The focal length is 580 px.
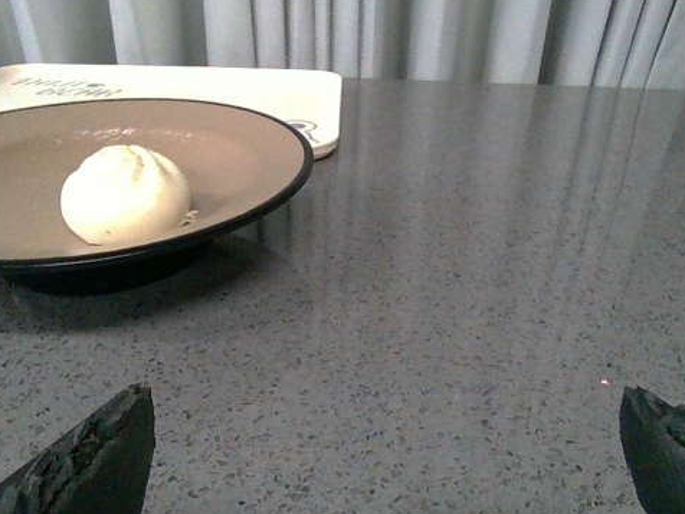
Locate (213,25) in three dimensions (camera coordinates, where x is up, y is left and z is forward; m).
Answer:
(0.275, 0.153, 0.682)

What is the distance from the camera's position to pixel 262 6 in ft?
2.184

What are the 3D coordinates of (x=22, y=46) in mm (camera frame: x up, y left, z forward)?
(266, 405, 717)

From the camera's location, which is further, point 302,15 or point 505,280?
point 302,15

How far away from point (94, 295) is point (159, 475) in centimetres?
11.9

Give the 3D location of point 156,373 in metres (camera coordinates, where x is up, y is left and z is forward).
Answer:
(-0.046, 0.073, 0.221)

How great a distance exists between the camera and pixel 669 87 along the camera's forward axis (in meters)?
0.712

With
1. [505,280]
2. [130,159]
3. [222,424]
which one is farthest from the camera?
[505,280]

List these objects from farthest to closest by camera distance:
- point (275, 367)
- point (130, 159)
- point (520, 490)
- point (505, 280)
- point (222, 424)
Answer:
point (505, 280)
point (130, 159)
point (275, 367)
point (222, 424)
point (520, 490)

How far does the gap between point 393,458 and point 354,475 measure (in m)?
0.015

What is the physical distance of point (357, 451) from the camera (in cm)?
18.9

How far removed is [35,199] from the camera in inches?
12.28

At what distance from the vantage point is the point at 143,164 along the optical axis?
255 millimetres

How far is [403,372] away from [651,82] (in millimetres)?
645

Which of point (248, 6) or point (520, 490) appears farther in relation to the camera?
point (248, 6)

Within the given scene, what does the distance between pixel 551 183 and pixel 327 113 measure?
0.697 ft

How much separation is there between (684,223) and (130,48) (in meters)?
0.617

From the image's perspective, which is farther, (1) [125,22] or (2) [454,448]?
(1) [125,22]

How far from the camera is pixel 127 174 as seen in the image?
0.817 feet

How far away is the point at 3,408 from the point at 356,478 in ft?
0.427

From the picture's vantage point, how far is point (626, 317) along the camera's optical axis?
0.266 m

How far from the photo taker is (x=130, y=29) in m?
0.676

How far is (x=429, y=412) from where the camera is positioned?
20.7cm
